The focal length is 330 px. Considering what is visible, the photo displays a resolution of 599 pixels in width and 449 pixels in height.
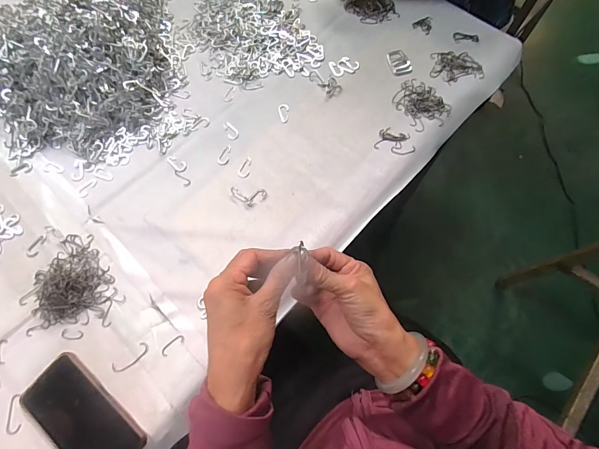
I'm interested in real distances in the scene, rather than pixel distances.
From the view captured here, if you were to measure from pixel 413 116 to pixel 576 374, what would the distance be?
3.766ft

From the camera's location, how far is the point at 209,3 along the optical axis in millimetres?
684

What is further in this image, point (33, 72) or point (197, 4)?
point (197, 4)

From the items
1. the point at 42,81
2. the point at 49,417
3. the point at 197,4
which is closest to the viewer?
the point at 49,417

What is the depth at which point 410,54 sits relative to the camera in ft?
2.034

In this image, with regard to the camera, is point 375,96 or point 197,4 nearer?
point 375,96

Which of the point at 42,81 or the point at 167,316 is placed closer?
the point at 167,316

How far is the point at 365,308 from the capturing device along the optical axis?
0.294 metres

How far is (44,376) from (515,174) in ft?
5.632

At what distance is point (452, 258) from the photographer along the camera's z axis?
1233 mm

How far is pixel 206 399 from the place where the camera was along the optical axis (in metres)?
0.251

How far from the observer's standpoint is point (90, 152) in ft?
1.849

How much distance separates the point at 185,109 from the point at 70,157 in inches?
8.27

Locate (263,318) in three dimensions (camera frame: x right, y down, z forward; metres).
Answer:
(-0.028, 0.075, 0.259)

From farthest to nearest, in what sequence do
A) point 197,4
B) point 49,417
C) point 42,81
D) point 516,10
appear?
point 516,10 > point 197,4 > point 42,81 > point 49,417

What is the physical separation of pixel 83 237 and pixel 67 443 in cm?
27.8

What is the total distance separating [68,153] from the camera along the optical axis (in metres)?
0.570

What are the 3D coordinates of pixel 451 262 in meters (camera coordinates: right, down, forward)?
(0.572, 0.143, 1.234)

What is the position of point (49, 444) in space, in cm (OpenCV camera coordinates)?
(-31.6, 27.8, 41.7)

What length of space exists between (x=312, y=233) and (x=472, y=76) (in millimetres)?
410

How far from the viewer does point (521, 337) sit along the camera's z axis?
1.135 m

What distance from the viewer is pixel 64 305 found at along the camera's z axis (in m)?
0.467

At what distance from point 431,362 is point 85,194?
0.558 meters
